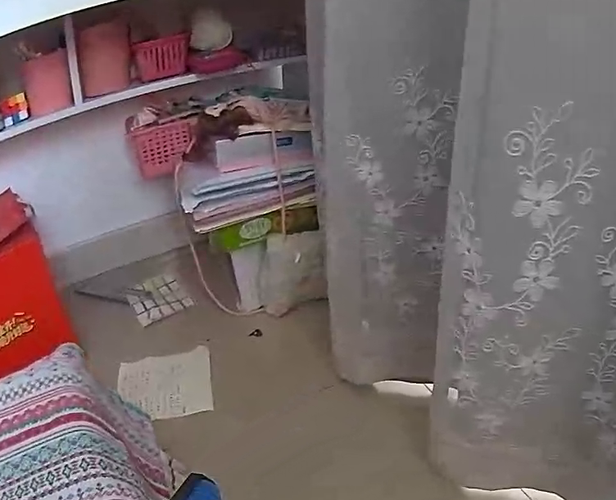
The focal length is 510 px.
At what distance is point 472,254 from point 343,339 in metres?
0.371

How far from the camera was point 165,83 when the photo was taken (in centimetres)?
97.3

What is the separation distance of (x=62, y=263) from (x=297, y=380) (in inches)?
29.30

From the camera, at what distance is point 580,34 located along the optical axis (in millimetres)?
299

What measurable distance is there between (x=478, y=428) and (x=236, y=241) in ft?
1.856

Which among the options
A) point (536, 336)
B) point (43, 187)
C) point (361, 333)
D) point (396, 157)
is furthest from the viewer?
point (43, 187)

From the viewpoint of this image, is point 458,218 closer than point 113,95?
Yes

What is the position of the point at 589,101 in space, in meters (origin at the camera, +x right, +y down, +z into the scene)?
(0.194, -0.116, 0.316)

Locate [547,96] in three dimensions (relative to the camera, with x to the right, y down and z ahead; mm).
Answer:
(168, -120, 331)

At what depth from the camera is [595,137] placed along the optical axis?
32.6 cm

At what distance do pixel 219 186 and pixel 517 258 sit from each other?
0.583 m

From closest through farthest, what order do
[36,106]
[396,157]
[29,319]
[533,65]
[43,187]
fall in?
[533,65]
[396,157]
[29,319]
[36,106]
[43,187]

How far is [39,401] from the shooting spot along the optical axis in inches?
18.13

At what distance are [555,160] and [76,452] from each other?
0.469 metres

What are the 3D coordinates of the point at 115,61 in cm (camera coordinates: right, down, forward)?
(-40.5, -38.9, 93.2)

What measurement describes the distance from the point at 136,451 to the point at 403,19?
1.826 feet

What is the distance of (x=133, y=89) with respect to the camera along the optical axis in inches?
37.65

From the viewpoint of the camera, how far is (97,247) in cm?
121.6

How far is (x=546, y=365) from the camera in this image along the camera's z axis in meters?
0.437

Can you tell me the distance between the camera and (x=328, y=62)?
584 millimetres

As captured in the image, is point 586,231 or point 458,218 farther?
point 458,218

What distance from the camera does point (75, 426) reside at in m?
0.426

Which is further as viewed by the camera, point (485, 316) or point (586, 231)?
point (485, 316)
